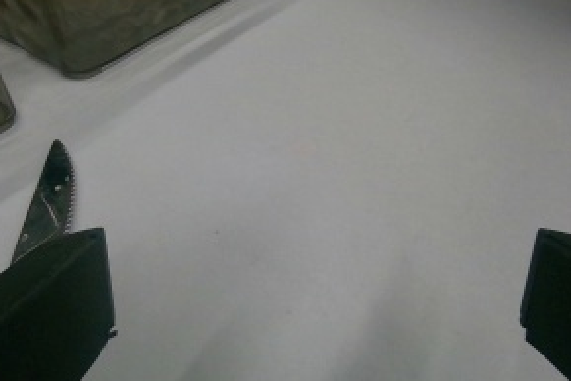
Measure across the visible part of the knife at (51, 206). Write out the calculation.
Actual span ≈ 1.6 cm
Edges: (31, 200), (72, 214)
Span in the image = √((72 - 31)² + (214 - 200)²) = 43 px
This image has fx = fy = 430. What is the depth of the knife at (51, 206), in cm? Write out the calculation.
Depth = focal length × actual span / span in the image = 430 × 1.6 / 43 = 16.0 cm
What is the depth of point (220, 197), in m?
0.167
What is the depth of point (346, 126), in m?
0.204
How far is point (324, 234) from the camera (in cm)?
16.2
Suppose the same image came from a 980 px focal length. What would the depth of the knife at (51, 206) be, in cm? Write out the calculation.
Depth = focal length × actual span / span in the image = 980 × 1.6 / 43 = 36.5 cm
